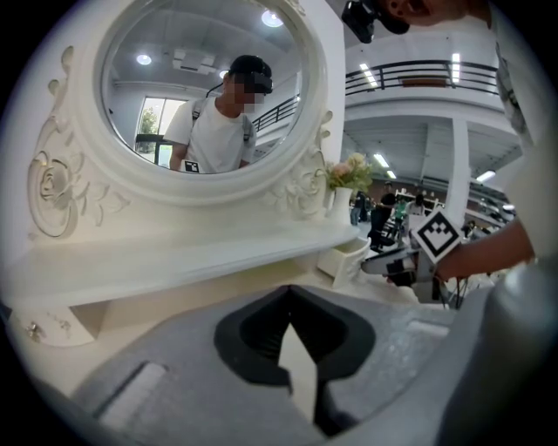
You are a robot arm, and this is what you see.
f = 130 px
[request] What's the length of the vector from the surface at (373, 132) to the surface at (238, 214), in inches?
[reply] Around 140.7 inches.
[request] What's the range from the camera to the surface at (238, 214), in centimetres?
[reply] Its depth is about 24.1 centimetres.
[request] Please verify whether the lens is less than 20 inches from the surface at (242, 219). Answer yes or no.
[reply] yes
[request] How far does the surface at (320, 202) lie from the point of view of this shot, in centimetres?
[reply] 37.7 centimetres or so.
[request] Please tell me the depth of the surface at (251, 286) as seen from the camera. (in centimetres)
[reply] About 21.9 centimetres from the camera.
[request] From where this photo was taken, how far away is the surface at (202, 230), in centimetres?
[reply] Estimated at 20.3 centimetres.
